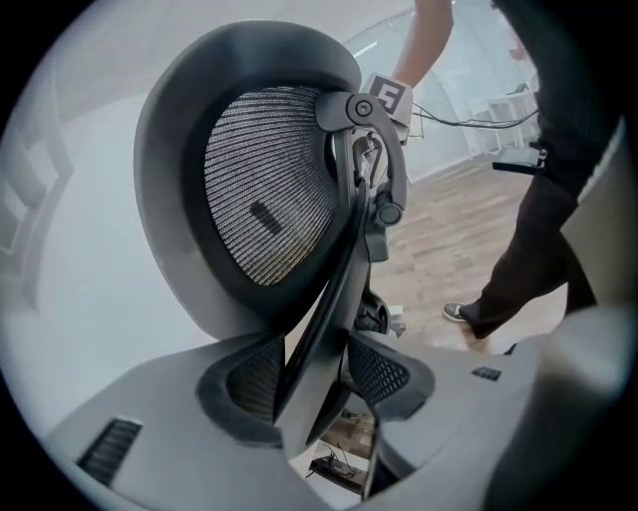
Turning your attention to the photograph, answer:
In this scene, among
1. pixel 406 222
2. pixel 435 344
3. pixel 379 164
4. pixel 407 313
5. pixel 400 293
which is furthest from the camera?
pixel 406 222

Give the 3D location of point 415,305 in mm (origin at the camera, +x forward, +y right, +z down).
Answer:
(950, 685, 371)

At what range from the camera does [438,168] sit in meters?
1.883

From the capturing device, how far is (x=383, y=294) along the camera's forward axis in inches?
47.85

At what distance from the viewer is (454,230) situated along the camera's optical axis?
43.09 inches

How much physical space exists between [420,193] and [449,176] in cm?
52.5

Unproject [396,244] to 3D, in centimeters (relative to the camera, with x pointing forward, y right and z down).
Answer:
(152.7, 82.4, -11.5)

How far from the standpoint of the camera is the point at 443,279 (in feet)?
2.998

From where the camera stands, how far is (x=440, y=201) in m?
1.453

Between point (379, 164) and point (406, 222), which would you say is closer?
point (379, 164)

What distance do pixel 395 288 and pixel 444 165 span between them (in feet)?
7.549

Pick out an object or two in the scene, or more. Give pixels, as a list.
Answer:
- mesh backrest (264, 200)

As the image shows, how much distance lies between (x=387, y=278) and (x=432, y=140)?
2.315 m

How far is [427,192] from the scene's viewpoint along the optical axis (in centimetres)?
173.2

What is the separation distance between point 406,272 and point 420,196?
1.314 meters

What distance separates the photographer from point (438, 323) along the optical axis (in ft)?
2.483

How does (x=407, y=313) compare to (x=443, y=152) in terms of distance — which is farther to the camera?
(x=443, y=152)

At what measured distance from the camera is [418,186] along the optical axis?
78.11 inches
